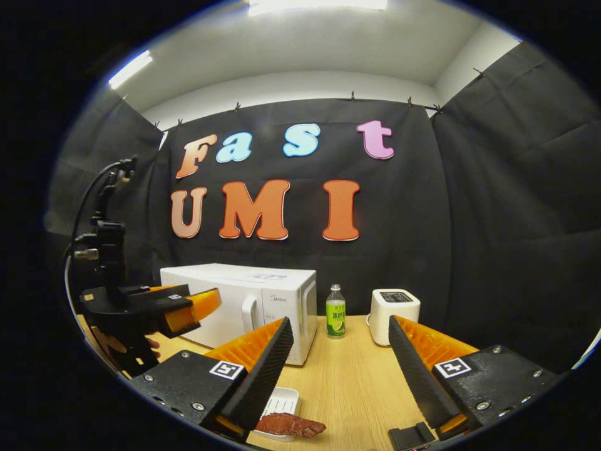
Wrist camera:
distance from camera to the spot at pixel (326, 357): 43 cm
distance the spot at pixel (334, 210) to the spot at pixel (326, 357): 65 cm
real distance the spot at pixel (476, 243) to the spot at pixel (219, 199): 123 cm
